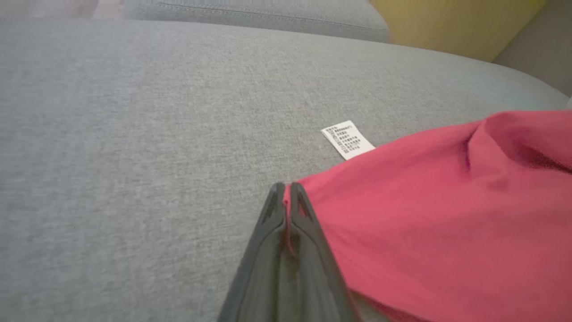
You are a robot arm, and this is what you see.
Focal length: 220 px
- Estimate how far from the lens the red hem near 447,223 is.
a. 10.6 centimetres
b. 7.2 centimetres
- a
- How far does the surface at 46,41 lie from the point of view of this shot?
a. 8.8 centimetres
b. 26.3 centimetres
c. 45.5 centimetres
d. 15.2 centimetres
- d
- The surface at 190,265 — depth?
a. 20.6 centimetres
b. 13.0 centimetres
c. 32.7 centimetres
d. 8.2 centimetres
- d
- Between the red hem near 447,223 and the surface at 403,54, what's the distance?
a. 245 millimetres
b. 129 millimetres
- a
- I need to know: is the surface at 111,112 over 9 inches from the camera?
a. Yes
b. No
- b
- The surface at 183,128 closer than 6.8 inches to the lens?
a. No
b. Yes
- b
